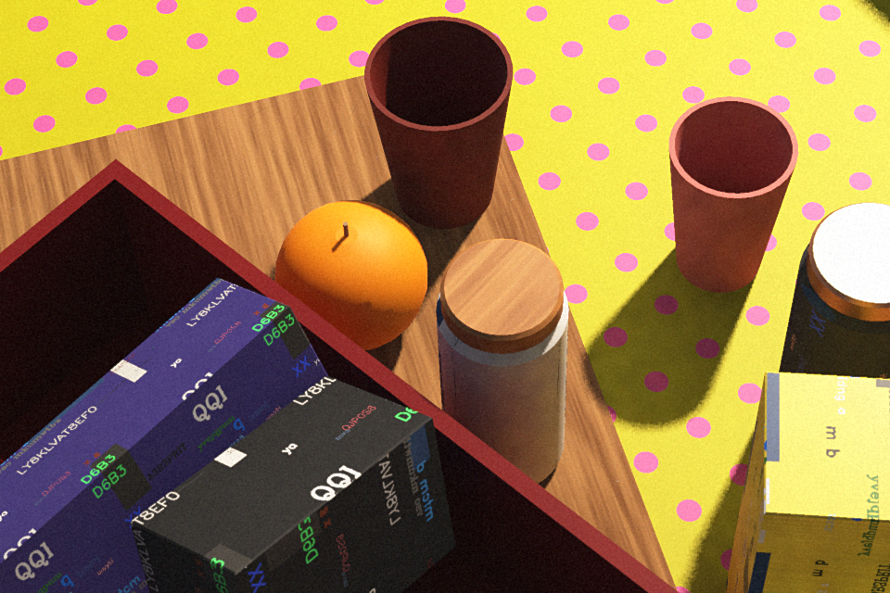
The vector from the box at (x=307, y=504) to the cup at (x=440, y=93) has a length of 0.366 m.
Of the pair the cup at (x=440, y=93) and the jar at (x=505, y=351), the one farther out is the cup.
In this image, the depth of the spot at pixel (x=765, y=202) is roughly 1.076 m.
